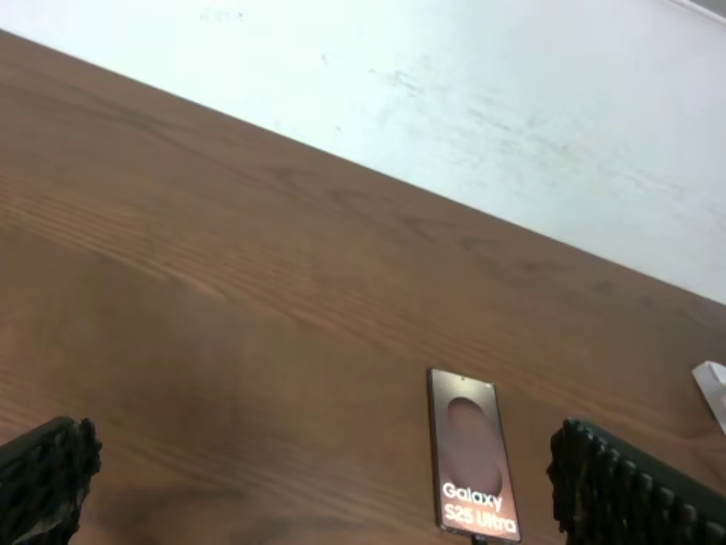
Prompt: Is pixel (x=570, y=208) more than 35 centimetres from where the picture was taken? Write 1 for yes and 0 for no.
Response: 1

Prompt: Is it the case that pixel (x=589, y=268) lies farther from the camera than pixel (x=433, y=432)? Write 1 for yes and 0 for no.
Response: 1

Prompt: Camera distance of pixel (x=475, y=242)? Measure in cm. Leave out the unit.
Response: 74.6

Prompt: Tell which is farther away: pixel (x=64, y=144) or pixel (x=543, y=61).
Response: pixel (x=543, y=61)

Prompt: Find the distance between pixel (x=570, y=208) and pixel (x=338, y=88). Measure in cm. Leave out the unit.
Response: 41.1

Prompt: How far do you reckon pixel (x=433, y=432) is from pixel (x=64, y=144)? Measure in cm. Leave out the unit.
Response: 52.4

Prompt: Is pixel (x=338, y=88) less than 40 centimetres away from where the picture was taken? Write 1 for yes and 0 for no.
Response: 0

